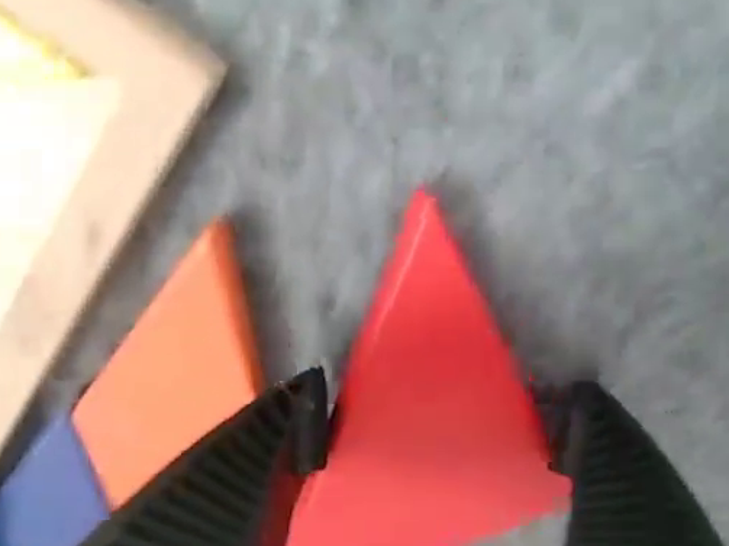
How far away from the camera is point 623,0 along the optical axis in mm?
88

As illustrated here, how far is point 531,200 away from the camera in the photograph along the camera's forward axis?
4.04 inches

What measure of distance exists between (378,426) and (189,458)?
3.3 centimetres

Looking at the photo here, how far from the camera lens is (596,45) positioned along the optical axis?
0.09 metres

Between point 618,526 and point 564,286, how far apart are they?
0.04m

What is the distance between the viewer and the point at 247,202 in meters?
0.11

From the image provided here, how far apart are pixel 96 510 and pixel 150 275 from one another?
5.5 centimetres

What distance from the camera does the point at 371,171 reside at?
10.2 cm

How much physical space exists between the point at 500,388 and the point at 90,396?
7.4cm

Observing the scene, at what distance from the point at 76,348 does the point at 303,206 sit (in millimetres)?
54

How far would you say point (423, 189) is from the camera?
0.10m

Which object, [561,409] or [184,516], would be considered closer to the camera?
[184,516]

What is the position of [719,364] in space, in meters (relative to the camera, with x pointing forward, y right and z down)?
(0.114, 0.061, 0.016)

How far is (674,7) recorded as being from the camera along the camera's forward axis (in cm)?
8.8

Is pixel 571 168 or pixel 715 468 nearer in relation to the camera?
pixel 571 168

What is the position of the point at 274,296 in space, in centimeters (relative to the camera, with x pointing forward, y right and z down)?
(11.5, -1.6, 0.4)

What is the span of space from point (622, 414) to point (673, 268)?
2.5cm

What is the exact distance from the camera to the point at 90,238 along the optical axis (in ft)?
0.33

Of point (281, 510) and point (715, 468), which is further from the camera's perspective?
point (715, 468)

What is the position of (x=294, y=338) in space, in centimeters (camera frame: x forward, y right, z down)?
(11.9, -1.3, 1.2)

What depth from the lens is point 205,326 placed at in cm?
10.9
